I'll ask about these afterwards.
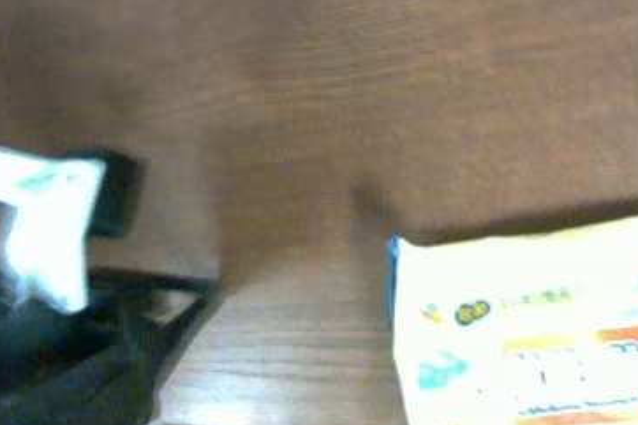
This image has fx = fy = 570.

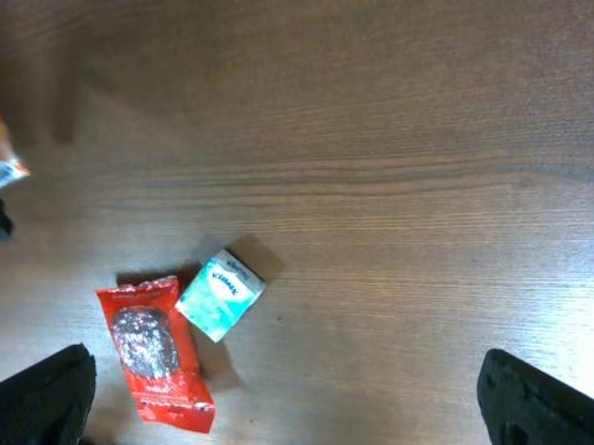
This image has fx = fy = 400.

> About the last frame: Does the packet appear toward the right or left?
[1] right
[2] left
[2] left
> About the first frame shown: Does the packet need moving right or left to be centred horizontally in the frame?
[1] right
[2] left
[2] left
